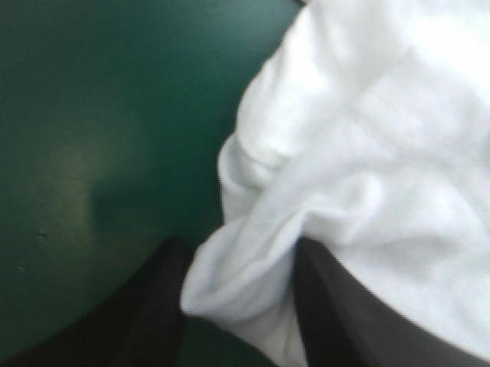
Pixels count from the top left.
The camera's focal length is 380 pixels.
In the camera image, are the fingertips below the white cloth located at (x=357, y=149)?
Yes.
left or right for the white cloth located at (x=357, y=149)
Pretty sure it's right.
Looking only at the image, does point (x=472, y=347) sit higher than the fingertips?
No.
